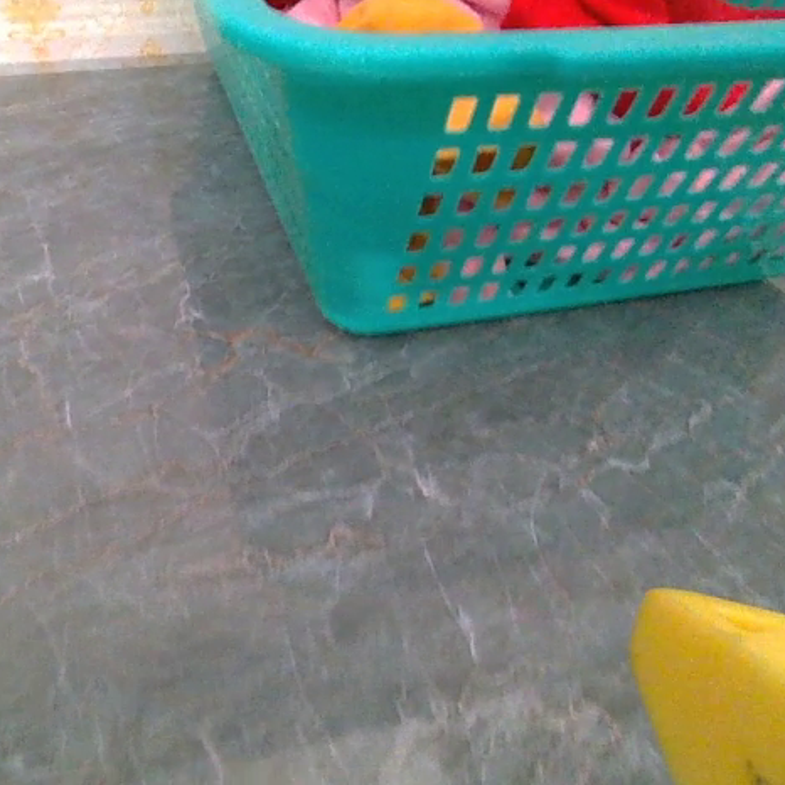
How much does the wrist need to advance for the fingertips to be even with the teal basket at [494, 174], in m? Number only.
0.10
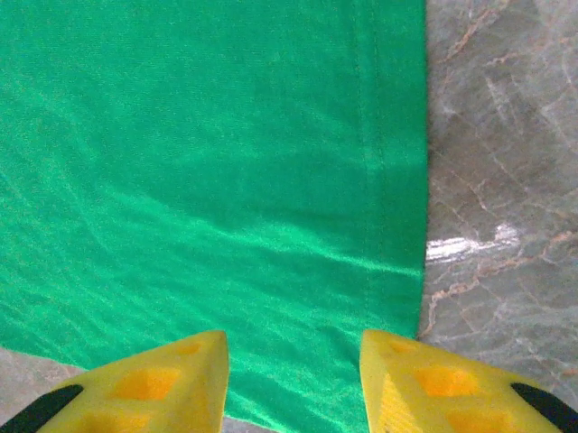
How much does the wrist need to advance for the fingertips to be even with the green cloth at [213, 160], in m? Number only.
0.07
